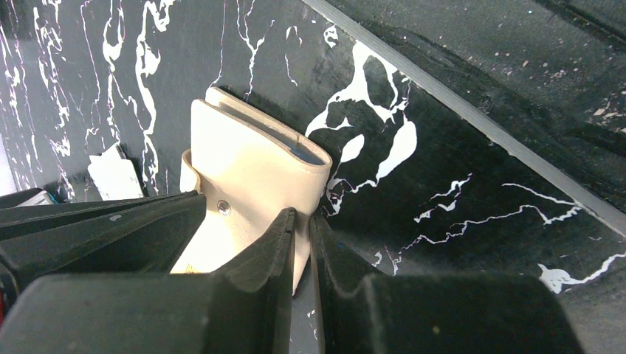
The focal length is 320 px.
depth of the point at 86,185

Approx. 34.4 centimetres.

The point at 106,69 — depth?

Approx. 22.5 centimetres.

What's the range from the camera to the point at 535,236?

Approx. 9.8 centimetres.

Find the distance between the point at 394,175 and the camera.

Approx. 12.0 centimetres.

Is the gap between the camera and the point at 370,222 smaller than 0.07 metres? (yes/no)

No.

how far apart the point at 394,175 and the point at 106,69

Approx. 21.9 centimetres.

